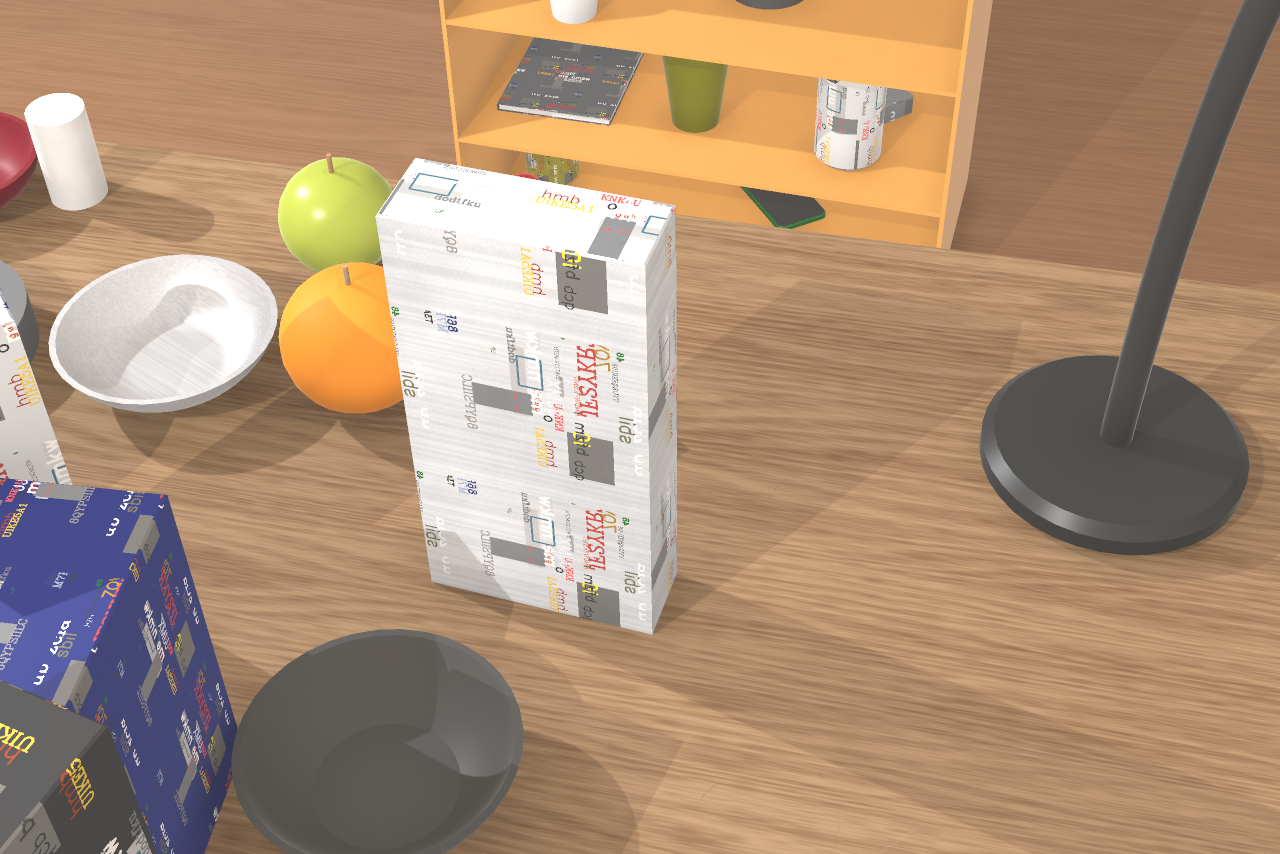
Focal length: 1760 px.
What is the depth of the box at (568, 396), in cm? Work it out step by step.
True span ≈ 10.4 cm
Opposite edges: (403, 396), (676, 396)
Apparent span = 676 - 403 = 273 px
Distance = focal length · true span / apparent span = 1760 · 10.4 / 273 = 67.0 cm
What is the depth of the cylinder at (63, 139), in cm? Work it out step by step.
True span ≈ 6.1 cm
Opposite edges: (49, 94), (85, 208)
Apparent span = √((85 - 49)² + (208 - 94)²) = 120 px
Distance = focal length · true span / apparent span = 1760 · 6.1 / 120 = 89.5 cm
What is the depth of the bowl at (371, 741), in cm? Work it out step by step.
True span ≈ 10.7 cm
Opposite edges: (234, 741), (522, 741)
Apparent span = 522 - 234 = 288 px
Distance = focal length · true span / apparent span = 1760 · 10.7 / 288 = 65.4 cm
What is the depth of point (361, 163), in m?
0.875
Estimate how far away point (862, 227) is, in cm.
231.2
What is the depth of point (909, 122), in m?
2.192
